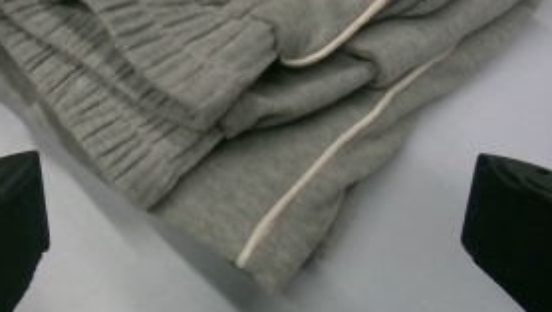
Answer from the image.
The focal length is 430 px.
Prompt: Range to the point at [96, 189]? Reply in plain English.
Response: The point at [96, 189] sits 15.9 cm from the camera.

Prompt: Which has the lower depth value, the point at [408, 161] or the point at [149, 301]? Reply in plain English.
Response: Weighing the point at [408, 161] against the point at [149, 301] for camera distance, the nearer is the point at [149, 301].

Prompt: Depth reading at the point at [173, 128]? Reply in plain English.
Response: The point at [173, 128] sits 14.4 cm from the camera.

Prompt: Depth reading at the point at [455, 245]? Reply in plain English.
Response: The point at [455, 245] lies at roughly 15.1 cm from the camera.

